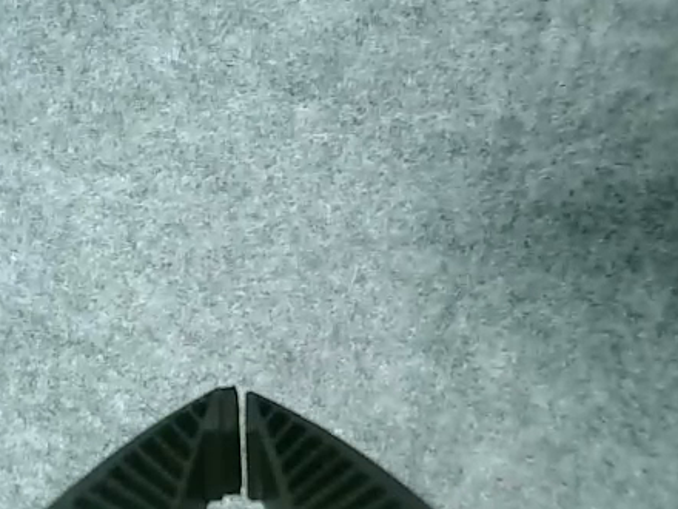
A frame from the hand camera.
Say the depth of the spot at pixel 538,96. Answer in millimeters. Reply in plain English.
Relative to the camera, the spot at pixel 538,96 sits at a depth of 203 mm.
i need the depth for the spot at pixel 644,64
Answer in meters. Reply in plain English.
The distance between the lens and the spot at pixel 644,64 is 0.197 m.
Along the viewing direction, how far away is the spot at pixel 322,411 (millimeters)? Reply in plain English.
The depth of the spot at pixel 322,411 is 221 mm.
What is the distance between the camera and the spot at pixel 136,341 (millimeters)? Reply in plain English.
The distance from the camera to the spot at pixel 136,341 is 232 mm.
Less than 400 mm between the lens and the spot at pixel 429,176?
yes
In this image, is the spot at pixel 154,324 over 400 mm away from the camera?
no
